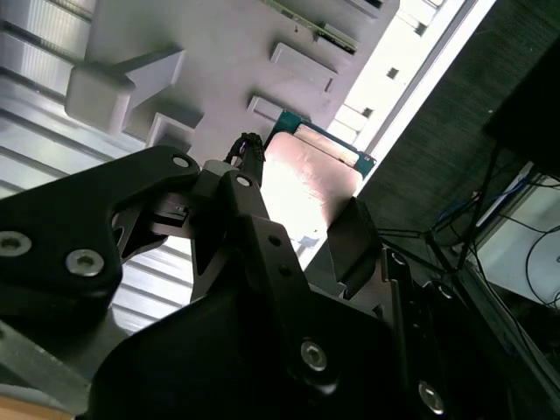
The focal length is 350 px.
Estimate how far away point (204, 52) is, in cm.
29.0
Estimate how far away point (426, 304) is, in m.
0.101
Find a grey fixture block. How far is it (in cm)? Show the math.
Location: (286, 57)
Endpoints: (273, 50), (331, 83)
Span in pixels = √((331 - 273)² + (83 - 50)²) = 67 px
Actual span ≈ 5.5 cm
Distance = focal length · actual span / span in pixels = 350 · 5.5 / 67 = 28.7 cm
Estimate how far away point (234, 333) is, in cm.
7.0
